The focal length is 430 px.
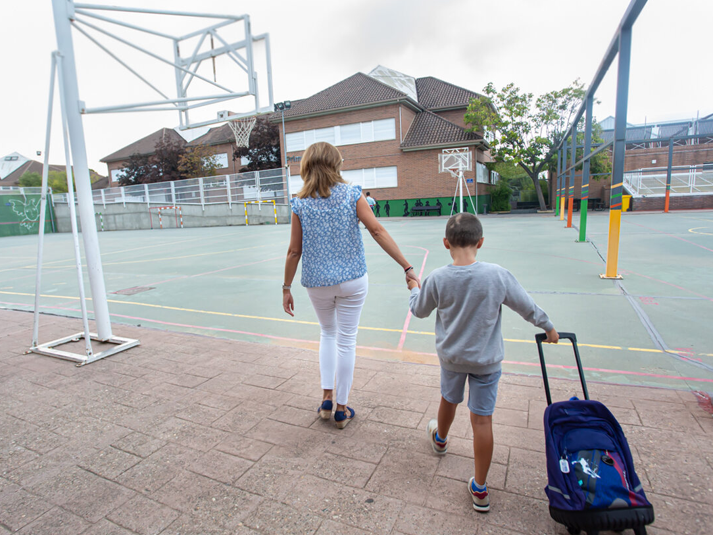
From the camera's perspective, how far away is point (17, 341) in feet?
15.9

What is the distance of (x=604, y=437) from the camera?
1827 mm

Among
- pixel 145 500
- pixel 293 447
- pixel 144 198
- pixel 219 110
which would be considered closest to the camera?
pixel 145 500

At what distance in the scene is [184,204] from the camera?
94.4 ft

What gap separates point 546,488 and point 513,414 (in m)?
1.05

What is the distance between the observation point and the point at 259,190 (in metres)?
28.7

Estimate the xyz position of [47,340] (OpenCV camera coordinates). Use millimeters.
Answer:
(-3506, 826, 4856)

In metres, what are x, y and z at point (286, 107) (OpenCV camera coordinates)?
(-3.75, -8.53, 23.21)

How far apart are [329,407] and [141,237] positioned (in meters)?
19.7

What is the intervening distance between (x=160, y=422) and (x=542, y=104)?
2959cm

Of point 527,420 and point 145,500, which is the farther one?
point 527,420

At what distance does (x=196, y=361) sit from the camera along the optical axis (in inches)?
159

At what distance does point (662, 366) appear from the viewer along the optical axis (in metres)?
3.55

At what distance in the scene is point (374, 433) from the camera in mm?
2702

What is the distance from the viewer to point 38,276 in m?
4.23

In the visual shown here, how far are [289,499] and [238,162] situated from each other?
41850mm

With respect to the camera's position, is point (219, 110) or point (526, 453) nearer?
point (526, 453)

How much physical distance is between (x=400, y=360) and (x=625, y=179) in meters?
30.2

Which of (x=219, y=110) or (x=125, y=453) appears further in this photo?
(x=219, y=110)

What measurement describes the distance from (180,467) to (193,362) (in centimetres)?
170

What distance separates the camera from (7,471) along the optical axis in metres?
2.44

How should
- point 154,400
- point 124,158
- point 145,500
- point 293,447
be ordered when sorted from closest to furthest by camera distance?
point 145,500 → point 293,447 → point 154,400 → point 124,158

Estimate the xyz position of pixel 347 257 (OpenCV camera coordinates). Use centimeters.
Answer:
(-6, -6, 265)
